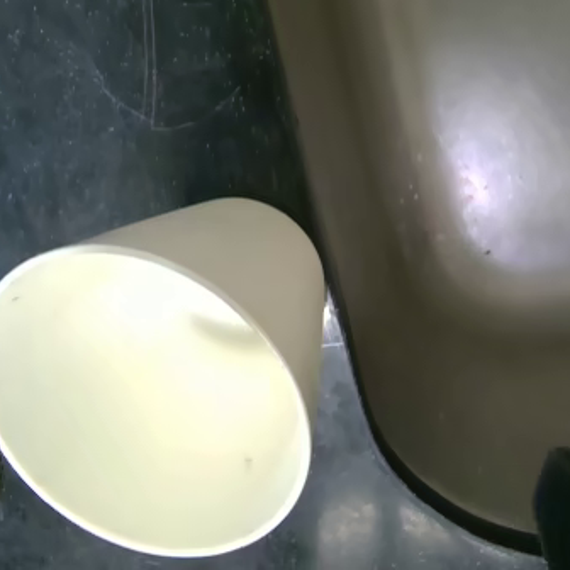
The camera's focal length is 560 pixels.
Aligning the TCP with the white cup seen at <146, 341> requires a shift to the left.
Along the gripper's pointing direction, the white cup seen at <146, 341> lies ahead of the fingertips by 6.0cm.
